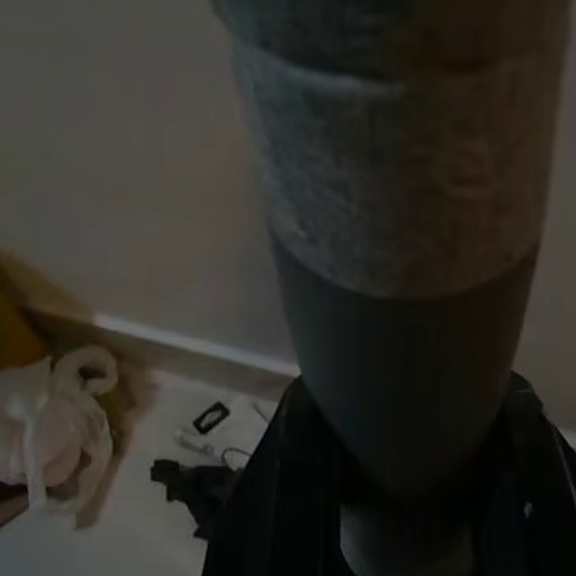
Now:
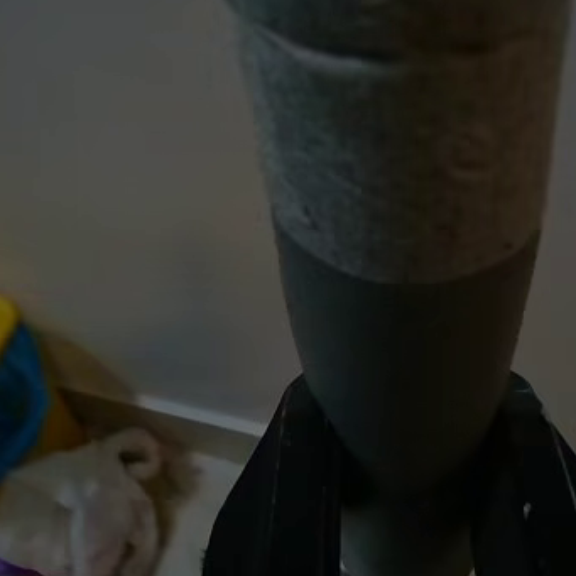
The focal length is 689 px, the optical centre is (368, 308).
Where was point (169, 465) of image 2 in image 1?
[128, 381]
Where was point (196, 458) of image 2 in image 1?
[154, 375]
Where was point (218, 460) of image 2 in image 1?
[175, 376]
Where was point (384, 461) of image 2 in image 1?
on the gripper
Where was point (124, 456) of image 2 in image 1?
[83, 372]
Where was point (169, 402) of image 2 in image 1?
[120, 320]
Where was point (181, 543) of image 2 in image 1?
[135, 452]
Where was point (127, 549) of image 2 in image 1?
[83, 458]
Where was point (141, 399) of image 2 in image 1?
[98, 319]
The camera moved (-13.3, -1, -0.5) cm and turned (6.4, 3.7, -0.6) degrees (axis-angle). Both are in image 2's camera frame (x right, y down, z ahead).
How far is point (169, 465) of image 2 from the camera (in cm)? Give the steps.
Same point in image 1: (128, 381)
Lens distortion: small
Corrected for the turn = (128, 381) rotated by (-6.4, -3.7, 0.6) degrees = (71, 460)
Disparity in x = 71 - 169 = -98 px
Pixels from centre = 71 - 368 = -297 px
Depth = (focal length * move right - pixels from centre * move ahead) / disparity = (689 * (-13.3) - (-297) * (-0.5)) / (-98) = (-9163.7 - 148.5) / (-98) = -9312.2 / (-98) = 95.0 cm
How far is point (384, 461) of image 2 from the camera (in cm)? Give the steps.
Same point in image 1: it moves with the camera, so can't triangulate
Estimated depth ≈ 7.7 cm
